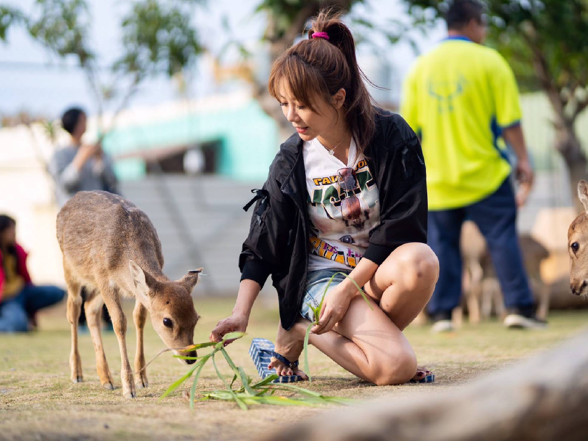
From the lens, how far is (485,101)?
20.3ft

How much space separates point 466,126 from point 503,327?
1948mm

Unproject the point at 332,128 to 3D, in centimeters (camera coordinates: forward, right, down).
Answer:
(364, 19, -46)

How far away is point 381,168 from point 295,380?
1.16 meters

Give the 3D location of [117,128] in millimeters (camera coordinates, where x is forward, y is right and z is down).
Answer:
(13751, -3336, -1729)

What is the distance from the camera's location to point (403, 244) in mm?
3531

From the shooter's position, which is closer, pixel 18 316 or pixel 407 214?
pixel 407 214

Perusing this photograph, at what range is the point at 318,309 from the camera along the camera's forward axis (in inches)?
136

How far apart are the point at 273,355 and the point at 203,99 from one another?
12929mm

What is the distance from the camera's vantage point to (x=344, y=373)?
13.6ft

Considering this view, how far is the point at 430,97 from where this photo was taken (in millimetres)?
6256

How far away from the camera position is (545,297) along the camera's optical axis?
8.05m

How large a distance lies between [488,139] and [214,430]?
443 cm

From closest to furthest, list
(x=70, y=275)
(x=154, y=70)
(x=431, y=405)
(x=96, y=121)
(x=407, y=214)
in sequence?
(x=431, y=405) < (x=407, y=214) < (x=70, y=275) < (x=154, y=70) < (x=96, y=121)

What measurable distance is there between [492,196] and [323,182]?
283 centimetres

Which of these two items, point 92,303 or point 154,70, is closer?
point 92,303

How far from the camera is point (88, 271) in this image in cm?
404

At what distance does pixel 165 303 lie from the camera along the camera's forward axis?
3.53m

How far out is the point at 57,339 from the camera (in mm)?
6941

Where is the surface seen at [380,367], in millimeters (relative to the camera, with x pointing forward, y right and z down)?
(3441, 408, 697)

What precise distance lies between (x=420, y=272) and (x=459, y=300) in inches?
134

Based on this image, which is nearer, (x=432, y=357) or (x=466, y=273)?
(x=432, y=357)

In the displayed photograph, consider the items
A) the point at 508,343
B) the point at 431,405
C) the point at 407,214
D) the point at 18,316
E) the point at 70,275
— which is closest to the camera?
the point at 431,405
